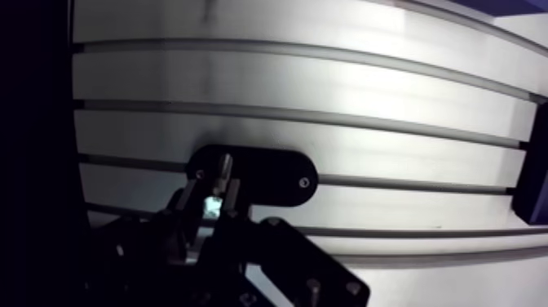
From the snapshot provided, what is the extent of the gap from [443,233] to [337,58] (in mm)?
199

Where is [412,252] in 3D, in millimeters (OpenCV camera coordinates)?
(140, 90, 278)

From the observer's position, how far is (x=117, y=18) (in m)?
0.211

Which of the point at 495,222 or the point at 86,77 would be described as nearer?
the point at 86,77

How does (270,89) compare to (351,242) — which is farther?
(351,242)

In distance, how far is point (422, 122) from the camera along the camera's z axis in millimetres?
235

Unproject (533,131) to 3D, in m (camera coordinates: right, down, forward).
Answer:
(0.268, -0.031, 0.233)

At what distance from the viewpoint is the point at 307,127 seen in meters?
0.240

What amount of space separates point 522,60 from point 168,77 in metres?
0.318

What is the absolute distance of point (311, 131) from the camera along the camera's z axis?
241mm

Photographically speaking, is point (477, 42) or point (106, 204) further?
point (106, 204)

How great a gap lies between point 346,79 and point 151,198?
192mm

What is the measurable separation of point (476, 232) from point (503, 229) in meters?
0.039

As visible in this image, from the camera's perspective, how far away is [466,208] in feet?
0.857

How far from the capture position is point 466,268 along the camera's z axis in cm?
27.3

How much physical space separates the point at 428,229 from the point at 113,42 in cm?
32.9

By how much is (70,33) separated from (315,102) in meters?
0.218

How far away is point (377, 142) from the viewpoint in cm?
24.2

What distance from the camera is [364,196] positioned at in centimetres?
25.7

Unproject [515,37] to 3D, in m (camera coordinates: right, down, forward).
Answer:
(0.230, -0.117, 0.209)

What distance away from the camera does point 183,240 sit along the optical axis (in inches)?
5.32
